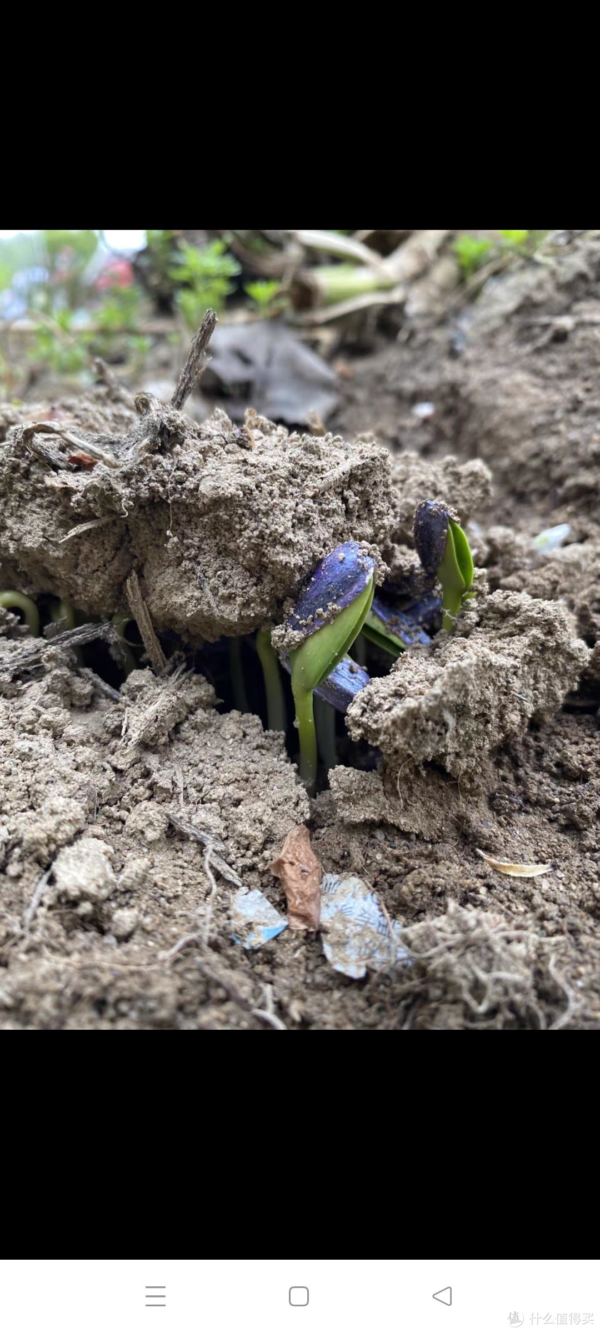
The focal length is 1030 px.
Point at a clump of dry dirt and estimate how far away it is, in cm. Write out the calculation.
Position in the image: (471, 685)
Opposite edges: (372, 744), (572, 627)
Size in pixels = √((572 - 372)² + (744 - 627)²) = 232 px
Real size ≈ 3.7 cm
Distance = focal length × real size / size in pixels = 1030 × 3.7 / 232 = 16.4 cm
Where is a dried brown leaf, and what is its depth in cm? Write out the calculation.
Position in the image: (300, 878)
Opposite edges: (295, 828), (305, 930)
Size in pixels = √((305 - 295)² + (930 - 828)²) = 102 px
Real size ≈ 1.6 cm
Distance = focal length × real size / size in pixels = 1030 × 1.6 / 102 = 16.2 cm
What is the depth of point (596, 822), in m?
0.170
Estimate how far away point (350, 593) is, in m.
0.157
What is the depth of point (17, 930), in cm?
14.0
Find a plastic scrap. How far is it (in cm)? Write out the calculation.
Position in the image: (356, 928)
Opposite edges: (328, 875), (379, 970)
Size in pixels = √((379 - 328)² + (970 - 875)²) = 108 px
Real size ≈ 1.6 cm
Distance = focal length × real size / size in pixels = 1030 × 1.6 / 108 = 15.3 cm
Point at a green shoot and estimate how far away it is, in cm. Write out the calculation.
Position in the image: (319, 670)
Opposite edges: (300, 776), (370, 571)
Size in pixels = √((370 - 300)² + (776 - 571)²) = 217 px
Real size ≈ 3.4 cm
Distance = focal length × real size / size in pixels = 1030 × 3.4 / 217 = 16.1 cm
